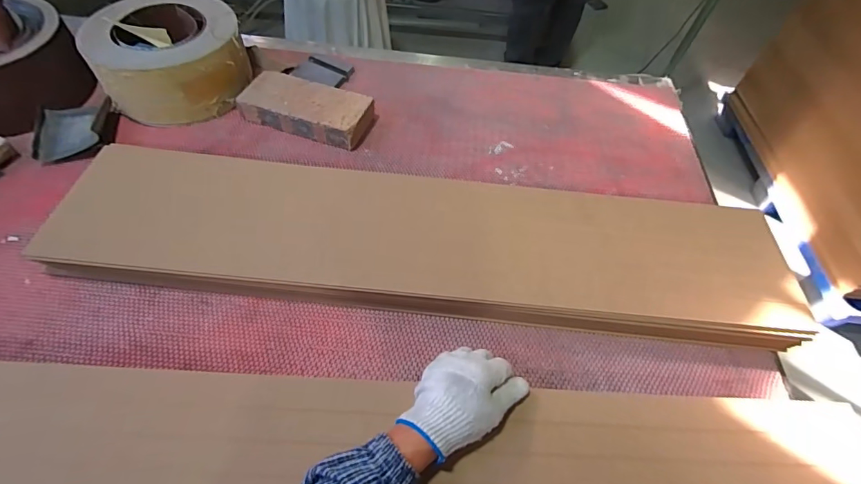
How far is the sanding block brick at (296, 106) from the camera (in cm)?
77.3
